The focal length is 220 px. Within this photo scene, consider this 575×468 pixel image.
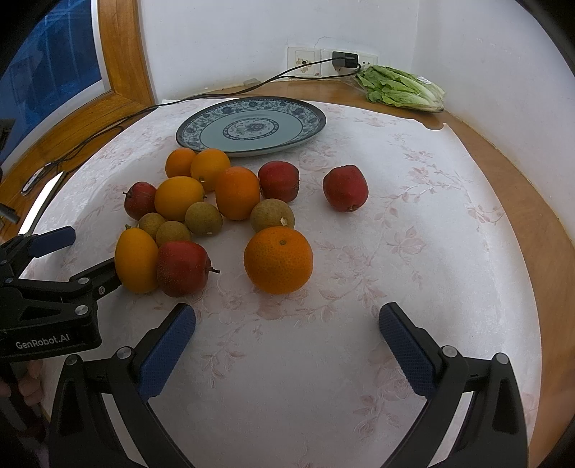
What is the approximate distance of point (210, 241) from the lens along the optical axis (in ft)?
0.468

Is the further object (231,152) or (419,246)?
(231,152)

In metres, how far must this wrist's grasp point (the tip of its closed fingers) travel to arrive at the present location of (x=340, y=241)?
0.053

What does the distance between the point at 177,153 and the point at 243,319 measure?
0.483 feet

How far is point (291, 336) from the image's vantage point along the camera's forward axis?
0.108 m

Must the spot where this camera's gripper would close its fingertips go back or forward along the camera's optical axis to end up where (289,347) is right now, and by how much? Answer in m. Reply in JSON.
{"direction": "back", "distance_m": 0.025}

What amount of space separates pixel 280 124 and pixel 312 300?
0.701ft

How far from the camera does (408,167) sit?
19.7cm

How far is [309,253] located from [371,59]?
0.652 m

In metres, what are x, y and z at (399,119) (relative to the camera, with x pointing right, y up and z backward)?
(0.183, 0.199, -0.286)

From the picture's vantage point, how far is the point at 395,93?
0.338 meters

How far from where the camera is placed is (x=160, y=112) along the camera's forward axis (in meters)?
0.337

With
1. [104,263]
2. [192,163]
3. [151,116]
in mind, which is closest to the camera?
[104,263]

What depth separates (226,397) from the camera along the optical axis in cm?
8.7

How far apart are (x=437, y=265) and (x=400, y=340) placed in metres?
0.077

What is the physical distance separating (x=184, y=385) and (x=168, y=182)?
13.2cm

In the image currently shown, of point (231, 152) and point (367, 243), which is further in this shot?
point (231, 152)

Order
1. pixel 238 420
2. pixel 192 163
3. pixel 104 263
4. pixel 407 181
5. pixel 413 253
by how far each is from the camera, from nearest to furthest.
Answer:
pixel 238 420 → pixel 104 263 → pixel 413 253 → pixel 192 163 → pixel 407 181

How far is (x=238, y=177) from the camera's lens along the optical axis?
0.135 meters

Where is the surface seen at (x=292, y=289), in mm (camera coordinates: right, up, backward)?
(3, -23, -107)

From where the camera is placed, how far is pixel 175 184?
138 millimetres

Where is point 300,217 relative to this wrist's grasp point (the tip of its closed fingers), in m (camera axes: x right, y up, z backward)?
(0.008, 0.054, -0.026)

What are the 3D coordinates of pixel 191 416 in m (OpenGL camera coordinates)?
(-0.049, -0.088, -0.079)

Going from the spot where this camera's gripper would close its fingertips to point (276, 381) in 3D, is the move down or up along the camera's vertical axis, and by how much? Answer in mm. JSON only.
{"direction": "down", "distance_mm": 31}

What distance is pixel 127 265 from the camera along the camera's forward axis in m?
0.098

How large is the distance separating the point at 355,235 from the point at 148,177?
0.206m

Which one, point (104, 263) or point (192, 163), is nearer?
point (104, 263)
